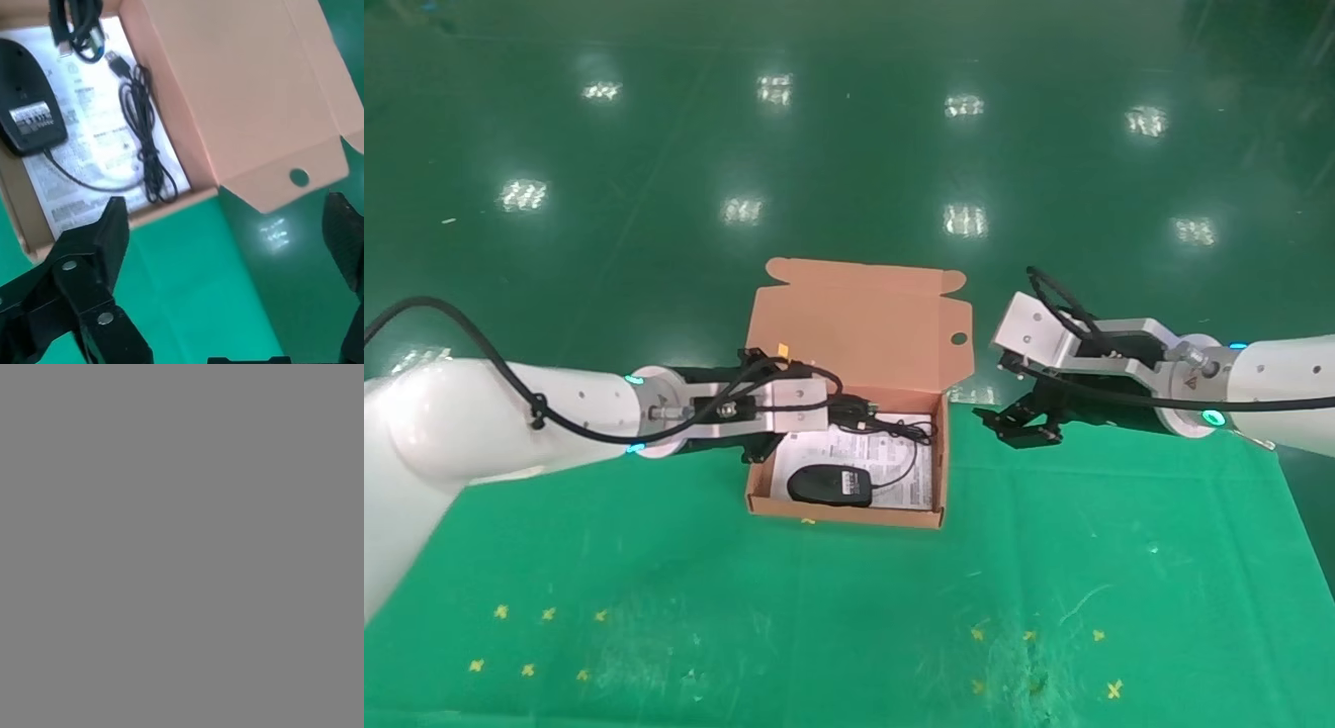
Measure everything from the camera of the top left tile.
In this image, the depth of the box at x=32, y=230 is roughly 342 millimetres.
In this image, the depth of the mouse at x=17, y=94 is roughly 338 millimetres.
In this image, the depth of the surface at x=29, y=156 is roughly 354 millimetres.
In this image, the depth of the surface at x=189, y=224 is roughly 414 millimetres.
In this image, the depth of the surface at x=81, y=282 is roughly 99 millimetres.
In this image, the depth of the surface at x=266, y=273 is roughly 441 millimetres.
